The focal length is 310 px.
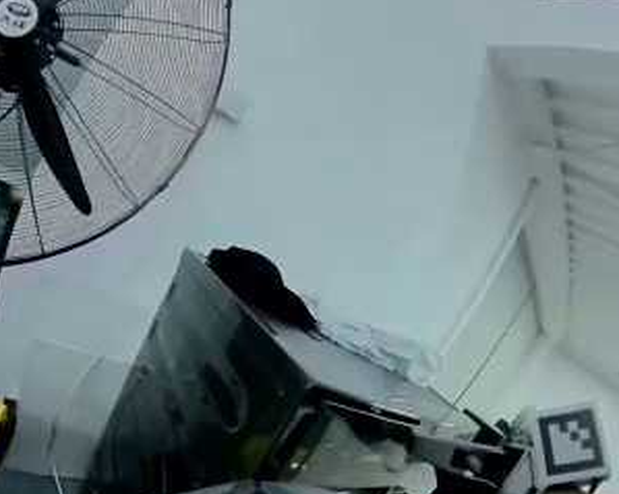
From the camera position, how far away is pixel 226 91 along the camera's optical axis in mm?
885

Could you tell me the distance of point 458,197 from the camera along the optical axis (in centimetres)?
166.2

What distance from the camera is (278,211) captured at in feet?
3.507

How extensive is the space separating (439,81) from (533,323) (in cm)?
392.1

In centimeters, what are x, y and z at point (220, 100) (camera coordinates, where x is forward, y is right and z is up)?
(88.3, -24.3, 43.7)

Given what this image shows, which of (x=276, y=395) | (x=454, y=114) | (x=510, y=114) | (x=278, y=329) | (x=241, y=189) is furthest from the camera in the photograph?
(x=510, y=114)

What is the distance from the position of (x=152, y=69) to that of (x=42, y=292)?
0.660 metres

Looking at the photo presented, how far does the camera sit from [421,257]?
5.269 feet

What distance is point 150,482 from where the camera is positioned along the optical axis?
0.360 metres

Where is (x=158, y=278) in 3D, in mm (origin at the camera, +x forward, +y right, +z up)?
(882, -459, -82)

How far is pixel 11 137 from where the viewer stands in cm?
46.4

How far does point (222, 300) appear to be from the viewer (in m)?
0.430

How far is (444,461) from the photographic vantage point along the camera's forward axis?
0.826 ft

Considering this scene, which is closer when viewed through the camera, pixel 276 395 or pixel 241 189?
pixel 276 395

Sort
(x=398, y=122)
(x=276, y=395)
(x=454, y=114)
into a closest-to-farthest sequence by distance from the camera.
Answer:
(x=276, y=395)
(x=398, y=122)
(x=454, y=114)

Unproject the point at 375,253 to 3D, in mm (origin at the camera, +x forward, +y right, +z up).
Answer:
(1387, 289, -23)

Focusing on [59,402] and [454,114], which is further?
[454,114]

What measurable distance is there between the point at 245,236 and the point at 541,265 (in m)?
3.391

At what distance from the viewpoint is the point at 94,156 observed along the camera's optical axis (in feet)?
1.730

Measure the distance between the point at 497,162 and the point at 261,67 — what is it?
1.548m

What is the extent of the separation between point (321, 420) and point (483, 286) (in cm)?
223.3

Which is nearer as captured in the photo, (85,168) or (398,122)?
(85,168)

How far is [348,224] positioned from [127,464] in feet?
3.560
